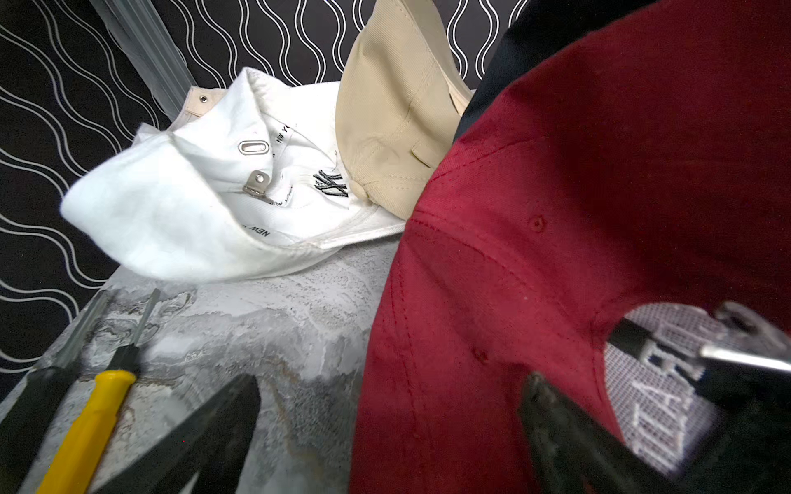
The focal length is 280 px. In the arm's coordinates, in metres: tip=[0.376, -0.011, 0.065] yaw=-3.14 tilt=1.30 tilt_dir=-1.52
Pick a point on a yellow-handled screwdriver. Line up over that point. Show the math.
Yellow-handled screwdriver: pixel (67, 479)
Going straight down, the gripper lands at: (408, 437)
Error right in the image: about -0.169 m
Error up in the image: about -0.013 m
Image right, in the arm's axes = (cos(yaw), sin(yaw)) = (cos(-3.14), sin(-3.14)) = (-1.000, -0.002)
Image up, in the arm's axes = (-sin(yaw), cos(yaw)) = (0.002, -1.000)
Move = error right * image right + error up * image up = -0.169 * (-1.000, -0.002) + (-0.013) * (0.002, -1.000) = (0.169, 0.013) m
Goal = tip + move = (0.376, -0.011) + (0.169, 0.013) = (0.545, 0.002) m
Length of the move = sqrt(0.169^2 + 0.013^2) = 0.169 m
Lined up before the move (within 0.02 m)? 0.169 >= 0.02, so no
